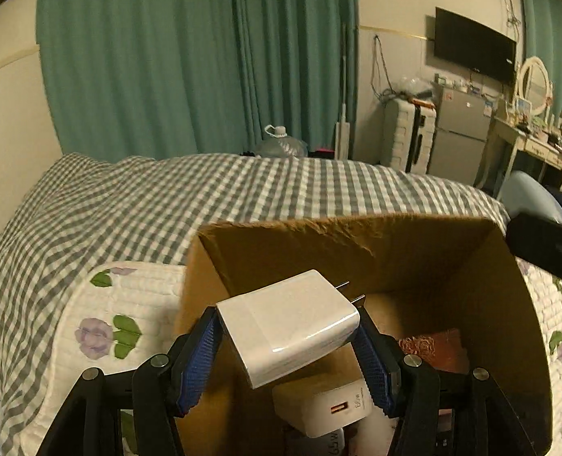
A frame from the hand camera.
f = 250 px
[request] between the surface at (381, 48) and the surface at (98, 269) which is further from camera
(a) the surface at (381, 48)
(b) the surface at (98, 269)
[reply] (a) the surface at (381, 48)
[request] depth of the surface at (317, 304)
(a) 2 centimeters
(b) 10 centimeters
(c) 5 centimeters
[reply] (b) 10 centimeters
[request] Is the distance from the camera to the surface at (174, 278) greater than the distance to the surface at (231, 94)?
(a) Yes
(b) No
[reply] (b) No
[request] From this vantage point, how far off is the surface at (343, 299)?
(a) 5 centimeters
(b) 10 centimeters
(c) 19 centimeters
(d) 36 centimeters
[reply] (b) 10 centimeters
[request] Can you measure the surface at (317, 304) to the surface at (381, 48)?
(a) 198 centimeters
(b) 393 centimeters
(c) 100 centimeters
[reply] (a) 198 centimeters
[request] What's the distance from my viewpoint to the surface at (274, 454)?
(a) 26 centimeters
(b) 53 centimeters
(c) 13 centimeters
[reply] (c) 13 centimeters
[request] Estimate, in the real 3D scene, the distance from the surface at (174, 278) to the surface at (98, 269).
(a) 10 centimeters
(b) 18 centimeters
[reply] (a) 10 centimeters
